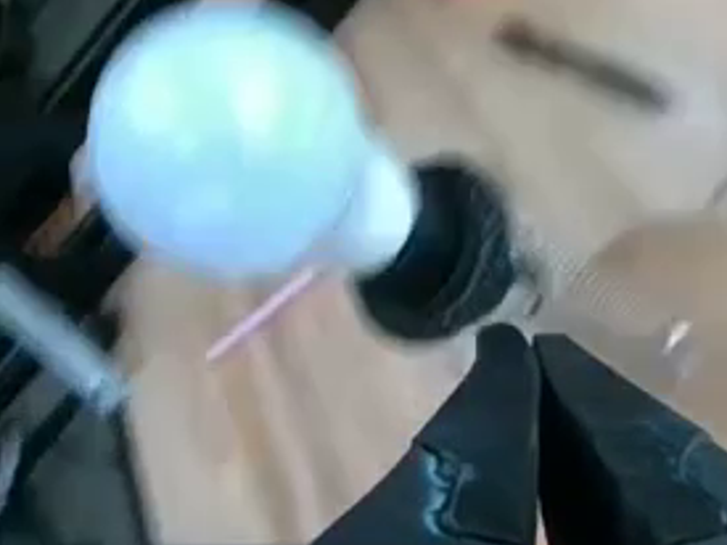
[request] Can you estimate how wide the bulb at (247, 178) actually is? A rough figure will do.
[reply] About 6 cm.
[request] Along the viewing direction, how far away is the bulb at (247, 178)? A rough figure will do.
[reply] Its depth is about 16 cm.
